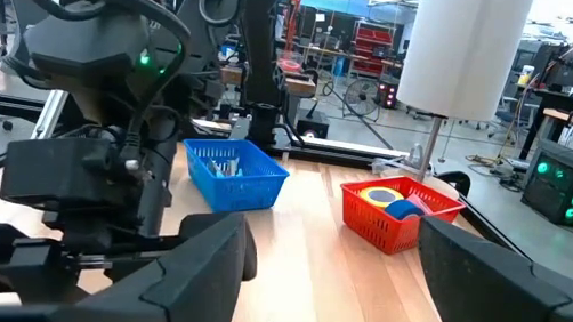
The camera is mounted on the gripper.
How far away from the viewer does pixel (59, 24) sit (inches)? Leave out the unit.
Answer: 7.9
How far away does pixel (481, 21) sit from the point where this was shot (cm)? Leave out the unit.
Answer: 48.2
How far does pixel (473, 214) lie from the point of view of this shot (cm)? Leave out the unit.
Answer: 58.5
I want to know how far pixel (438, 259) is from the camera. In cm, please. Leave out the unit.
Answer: 9.1
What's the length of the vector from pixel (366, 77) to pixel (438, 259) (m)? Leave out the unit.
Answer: 4.618
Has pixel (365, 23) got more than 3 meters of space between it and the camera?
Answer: yes
